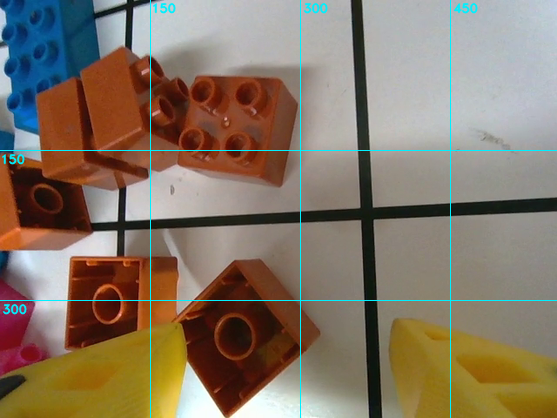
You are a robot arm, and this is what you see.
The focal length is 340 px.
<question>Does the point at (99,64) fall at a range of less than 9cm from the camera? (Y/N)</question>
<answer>N</answer>
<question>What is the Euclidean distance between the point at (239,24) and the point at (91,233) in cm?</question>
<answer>~10.7cm</answer>
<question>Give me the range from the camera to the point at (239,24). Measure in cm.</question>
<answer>~13.4cm</answer>
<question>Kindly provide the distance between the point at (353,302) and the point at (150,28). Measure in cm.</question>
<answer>~14.1cm</answer>
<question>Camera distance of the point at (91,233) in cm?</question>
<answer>~14.8cm</answer>
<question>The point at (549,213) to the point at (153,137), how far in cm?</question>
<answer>~12.0cm</answer>
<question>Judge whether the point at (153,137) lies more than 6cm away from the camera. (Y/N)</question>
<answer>Y</answer>
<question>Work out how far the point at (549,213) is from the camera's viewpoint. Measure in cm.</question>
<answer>~9.5cm</answer>
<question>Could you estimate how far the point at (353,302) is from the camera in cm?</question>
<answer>~10.9cm</answer>
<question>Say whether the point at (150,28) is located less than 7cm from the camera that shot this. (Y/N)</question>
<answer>N</answer>
